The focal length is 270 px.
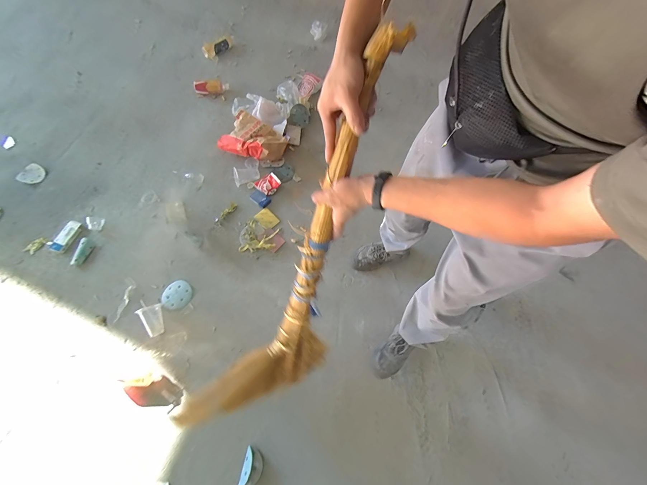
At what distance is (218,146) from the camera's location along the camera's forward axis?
132.3 cm

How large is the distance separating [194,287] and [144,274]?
21.0 centimetres

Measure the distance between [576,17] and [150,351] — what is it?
1.275 m

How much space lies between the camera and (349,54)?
38.7cm

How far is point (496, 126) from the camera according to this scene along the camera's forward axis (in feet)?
1.179

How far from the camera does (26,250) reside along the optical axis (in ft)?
3.628

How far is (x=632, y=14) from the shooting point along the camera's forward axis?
0.506 ft

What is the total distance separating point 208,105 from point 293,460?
1.673 m

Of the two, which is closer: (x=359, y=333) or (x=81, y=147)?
(x=359, y=333)

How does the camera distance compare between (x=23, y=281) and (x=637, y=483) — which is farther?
(x=23, y=281)

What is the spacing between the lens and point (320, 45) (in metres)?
1.715

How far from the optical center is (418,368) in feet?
3.304

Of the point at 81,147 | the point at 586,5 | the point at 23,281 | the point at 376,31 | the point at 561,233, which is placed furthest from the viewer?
the point at 81,147

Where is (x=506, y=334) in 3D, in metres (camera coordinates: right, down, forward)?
(0.713, 0.359, 1.066)

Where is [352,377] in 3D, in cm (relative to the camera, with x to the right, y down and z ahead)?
(10.8, 49.9, 101.2)

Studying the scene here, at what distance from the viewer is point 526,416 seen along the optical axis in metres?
0.952

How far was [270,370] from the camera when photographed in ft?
2.467

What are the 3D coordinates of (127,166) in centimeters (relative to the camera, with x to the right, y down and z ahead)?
(-94.8, -36.8, 132.3)

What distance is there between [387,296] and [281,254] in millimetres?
478

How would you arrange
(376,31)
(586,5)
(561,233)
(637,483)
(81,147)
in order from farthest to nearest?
(81,147) > (637,483) > (376,31) > (561,233) > (586,5)

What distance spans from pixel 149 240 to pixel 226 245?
0.311 m

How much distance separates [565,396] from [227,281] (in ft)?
4.397

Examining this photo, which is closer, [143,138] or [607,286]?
[607,286]
